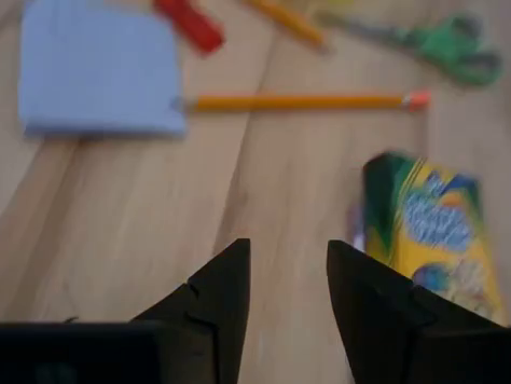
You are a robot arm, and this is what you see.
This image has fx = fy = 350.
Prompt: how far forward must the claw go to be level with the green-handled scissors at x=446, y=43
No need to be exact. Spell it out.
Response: twenty-five centimetres

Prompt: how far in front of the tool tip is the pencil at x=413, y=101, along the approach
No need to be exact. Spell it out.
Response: nineteen centimetres

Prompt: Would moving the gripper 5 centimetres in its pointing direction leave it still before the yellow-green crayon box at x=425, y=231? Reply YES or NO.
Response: YES

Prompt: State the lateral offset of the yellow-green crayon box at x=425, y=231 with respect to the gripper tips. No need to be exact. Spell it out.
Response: right eight centimetres

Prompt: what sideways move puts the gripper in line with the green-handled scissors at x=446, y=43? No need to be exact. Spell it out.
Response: right sixteen centimetres

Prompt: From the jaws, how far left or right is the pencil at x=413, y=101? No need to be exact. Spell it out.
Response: right eleven centimetres

